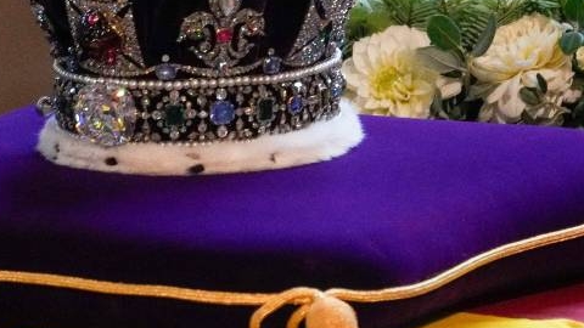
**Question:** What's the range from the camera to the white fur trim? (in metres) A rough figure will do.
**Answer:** about 1.8 m

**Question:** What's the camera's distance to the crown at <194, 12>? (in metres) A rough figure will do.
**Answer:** about 1.9 m

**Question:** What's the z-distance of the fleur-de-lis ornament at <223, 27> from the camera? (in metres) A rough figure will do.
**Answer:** about 1.9 m

